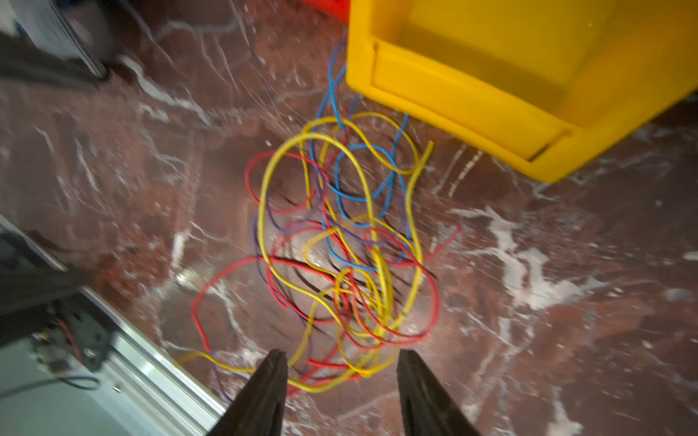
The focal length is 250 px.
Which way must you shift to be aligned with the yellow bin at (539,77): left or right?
right
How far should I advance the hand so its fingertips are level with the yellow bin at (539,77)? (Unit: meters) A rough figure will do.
0.10
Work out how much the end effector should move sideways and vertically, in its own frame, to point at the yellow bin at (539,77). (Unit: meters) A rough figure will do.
right: 0.11, up: 0.09
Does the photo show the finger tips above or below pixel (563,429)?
above
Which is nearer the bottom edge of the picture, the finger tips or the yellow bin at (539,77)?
the finger tips
